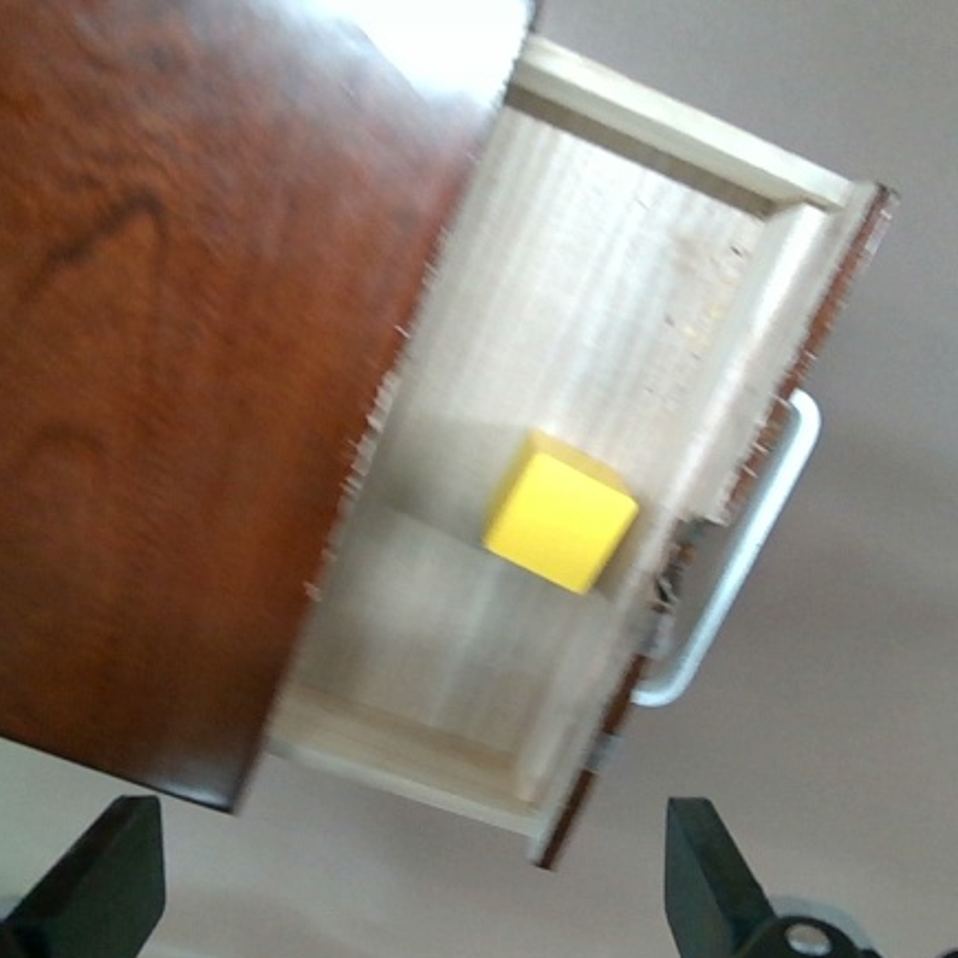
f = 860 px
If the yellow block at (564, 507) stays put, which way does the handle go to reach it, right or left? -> left
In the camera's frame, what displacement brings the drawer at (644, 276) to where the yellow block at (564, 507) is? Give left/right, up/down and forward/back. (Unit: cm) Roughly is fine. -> left: 4, down: 10, back: 2
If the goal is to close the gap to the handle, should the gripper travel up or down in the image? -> up
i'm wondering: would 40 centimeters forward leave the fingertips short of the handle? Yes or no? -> no
